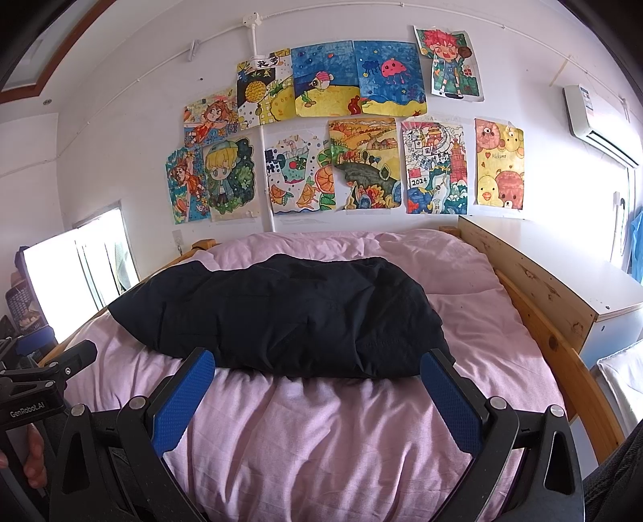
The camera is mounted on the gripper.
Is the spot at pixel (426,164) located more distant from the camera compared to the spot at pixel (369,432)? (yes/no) Yes
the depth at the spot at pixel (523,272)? 424 millimeters
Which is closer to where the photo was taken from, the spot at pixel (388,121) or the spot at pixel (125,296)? The spot at pixel (125,296)
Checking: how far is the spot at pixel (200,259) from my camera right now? 741 millimeters
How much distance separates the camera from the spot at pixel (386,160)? 831 millimeters
